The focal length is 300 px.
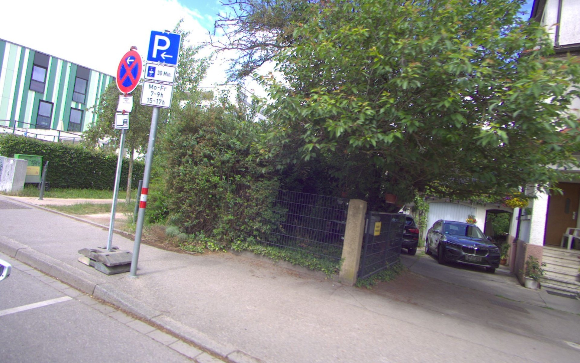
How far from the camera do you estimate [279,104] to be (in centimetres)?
363

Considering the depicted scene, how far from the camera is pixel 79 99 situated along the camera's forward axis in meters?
34.3

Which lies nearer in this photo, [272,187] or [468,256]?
[272,187]

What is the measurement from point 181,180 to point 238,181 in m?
1.27

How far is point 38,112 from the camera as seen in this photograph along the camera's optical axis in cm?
3051

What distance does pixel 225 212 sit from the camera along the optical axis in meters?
6.05

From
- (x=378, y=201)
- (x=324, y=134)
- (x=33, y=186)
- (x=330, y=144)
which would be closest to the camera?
(x=330, y=144)

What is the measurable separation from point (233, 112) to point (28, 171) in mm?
8229

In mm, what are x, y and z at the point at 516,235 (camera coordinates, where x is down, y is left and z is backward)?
(1869, -9526, -12612)

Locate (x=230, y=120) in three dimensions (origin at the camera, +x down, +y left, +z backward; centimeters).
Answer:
(-133, 120, -593)

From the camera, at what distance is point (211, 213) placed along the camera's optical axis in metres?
6.20

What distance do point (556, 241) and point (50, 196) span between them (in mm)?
17783

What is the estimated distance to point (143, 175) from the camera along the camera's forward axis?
1559 cm

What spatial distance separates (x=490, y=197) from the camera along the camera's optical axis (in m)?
5.44

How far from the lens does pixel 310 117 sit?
377 centimetres

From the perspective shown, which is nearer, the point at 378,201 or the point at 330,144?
the point at 330,144

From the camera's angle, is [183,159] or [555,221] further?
[555,221]

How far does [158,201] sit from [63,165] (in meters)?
7.48

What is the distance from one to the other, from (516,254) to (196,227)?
11.3 metres

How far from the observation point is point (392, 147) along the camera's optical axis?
3.92 metres

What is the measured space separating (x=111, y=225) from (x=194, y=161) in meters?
2.94

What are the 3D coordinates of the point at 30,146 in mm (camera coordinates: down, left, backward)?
(-1478, 9232, -10573)

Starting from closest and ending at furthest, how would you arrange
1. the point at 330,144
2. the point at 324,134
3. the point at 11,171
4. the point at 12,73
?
the point at 330,144 → the point at 324,134 → the point at 11,171 → the point at 12,73
